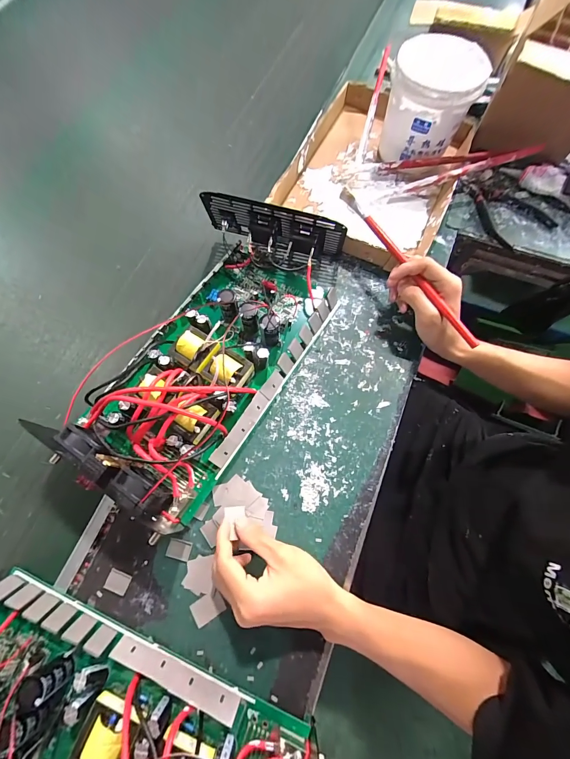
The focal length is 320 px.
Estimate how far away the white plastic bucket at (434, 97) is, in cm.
46.7
